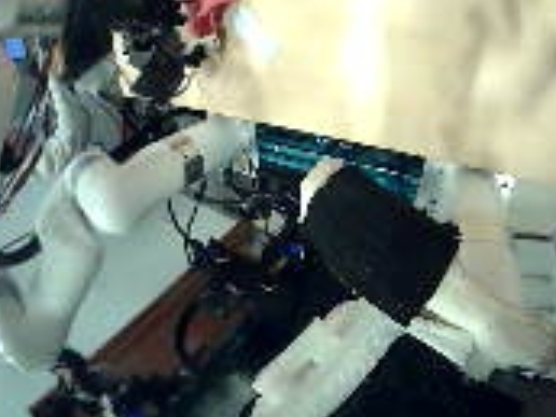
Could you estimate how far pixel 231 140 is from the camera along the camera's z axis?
0.46 meters

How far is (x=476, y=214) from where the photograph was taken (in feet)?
0.70

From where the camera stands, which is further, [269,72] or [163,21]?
[269,72]

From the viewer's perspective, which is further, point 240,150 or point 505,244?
point 240,150

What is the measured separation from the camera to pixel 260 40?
0.30m

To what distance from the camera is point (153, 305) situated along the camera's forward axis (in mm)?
1550

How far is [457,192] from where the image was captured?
0.843ft

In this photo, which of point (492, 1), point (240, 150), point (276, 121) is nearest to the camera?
point (492, 1)

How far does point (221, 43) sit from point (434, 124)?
355 mm

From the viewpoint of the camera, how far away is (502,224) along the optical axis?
19.5cm

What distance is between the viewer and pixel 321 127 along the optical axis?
0.34 metres

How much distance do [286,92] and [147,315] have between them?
1.70 m

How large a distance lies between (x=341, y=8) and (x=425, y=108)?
16.1cm

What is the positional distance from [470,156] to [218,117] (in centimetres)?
43.9

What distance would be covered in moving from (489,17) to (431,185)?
0.24 metres

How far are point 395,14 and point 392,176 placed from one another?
9.99 inches

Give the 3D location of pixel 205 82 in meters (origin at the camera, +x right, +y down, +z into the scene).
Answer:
(-0.146, -0.232, 0.417)

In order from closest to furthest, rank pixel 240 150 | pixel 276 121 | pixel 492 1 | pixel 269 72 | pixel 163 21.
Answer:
pixel 492 1
pixel 163 21
pixel 269 72
pixel 276 121
pixel 240 150

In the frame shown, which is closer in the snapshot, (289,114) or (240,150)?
(289,114)

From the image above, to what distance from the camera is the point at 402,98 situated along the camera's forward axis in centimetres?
24.8

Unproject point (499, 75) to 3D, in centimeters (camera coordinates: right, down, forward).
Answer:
(23.7, -12.4, 16.8)

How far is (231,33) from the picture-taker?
0.32 m

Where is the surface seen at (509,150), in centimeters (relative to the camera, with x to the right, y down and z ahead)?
(27.3, -4.9, 20.9)
